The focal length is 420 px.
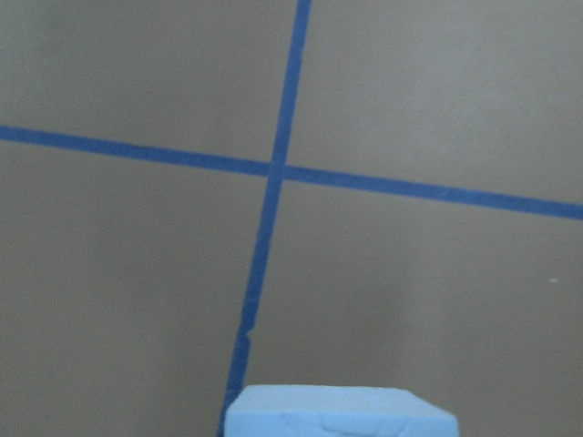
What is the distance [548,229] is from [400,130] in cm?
12.4

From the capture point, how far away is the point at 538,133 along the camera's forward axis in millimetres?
307

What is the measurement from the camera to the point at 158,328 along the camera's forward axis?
0.944 feet

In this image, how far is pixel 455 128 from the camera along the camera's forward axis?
1.016ft

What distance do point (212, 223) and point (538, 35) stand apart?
0.943 ft

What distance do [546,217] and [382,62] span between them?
164mm

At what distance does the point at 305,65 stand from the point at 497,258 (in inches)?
7.85

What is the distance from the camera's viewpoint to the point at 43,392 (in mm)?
282

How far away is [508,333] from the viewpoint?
0.279 m

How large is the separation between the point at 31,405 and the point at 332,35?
13.43 inches

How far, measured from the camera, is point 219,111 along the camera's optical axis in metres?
0.320

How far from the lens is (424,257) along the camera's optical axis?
0.291 metres

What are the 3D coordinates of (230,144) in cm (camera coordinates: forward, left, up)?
(31.4, 4.7, 5.4)

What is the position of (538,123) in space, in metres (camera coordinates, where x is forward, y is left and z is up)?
(0.308, -0.181, 0.069)

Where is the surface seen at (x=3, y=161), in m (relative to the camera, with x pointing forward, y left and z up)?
(0.317, 0.219, 0.042)

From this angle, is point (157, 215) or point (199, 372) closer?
point (199, 372)

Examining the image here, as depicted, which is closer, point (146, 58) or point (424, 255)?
point (424, 255)

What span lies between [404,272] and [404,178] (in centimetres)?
6.7

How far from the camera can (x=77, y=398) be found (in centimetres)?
28.0

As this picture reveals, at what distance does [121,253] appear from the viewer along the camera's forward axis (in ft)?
0.984
